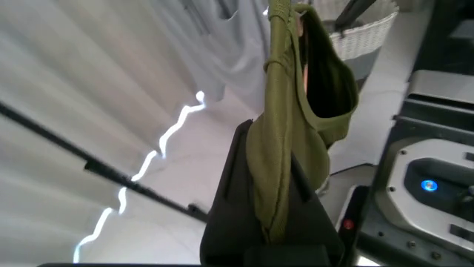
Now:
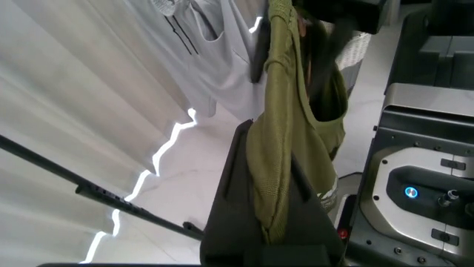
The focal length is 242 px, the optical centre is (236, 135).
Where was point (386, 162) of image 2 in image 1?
[404, 153]
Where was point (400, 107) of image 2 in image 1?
[423, 96]
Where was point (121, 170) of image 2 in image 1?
[128, 150]
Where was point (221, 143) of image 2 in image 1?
[228, 129]
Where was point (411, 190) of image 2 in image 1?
[430, 183]
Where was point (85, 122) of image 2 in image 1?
[94, 101]
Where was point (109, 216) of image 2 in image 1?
[116, 194]
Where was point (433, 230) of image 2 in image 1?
[451, 225]
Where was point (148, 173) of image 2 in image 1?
[154, 155]
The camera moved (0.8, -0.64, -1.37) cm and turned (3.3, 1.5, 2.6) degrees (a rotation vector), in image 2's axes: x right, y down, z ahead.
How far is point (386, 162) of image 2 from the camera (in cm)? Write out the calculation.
In image 1: (404, 153)
Lens distortion: small
Corrected for the turn = (404, 153) rotated by (-3.3, -1.5, -2.6) degrees = (397, 159)
Parallax in x = 397 - 386 = 11 px
Pixels from centre = 397 - 236 = 161 px
Depth = (focal length × move right - pixels from centre × move ahead) / parallax = (242 × 0.8 - 161 × (-1.37)) / 11 = (193.6 - (-220.57)) / 11 = 414.17 / 11 = 37.7 cm
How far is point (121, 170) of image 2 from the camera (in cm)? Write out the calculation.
In image 1: (128, 150)
Lens distortion: small
Corrected for the turn = (128, 150) rotated by (-3.3, -1.5, -2.6) degrees = (121, 169)
Parallax in y = 169 - 170 = -1 px, too small to triangulate
Depth by eye ≈ 141.5 cm
